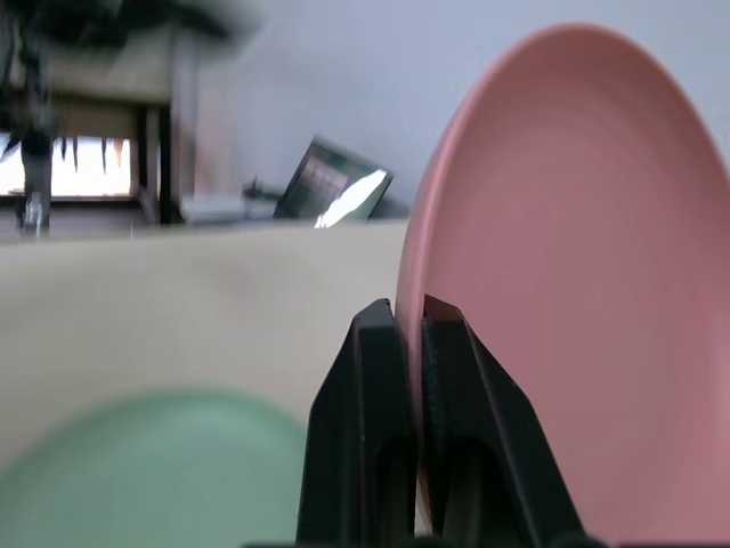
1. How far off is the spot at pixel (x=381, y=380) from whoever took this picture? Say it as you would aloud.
Seven centimetres.
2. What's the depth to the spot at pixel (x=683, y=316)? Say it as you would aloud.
Eighteen centimetres.
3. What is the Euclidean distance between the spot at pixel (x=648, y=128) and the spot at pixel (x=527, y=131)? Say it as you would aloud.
Six centimetres.
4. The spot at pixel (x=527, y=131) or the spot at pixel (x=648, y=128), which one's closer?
The spot at pixel (x=527, y=131).
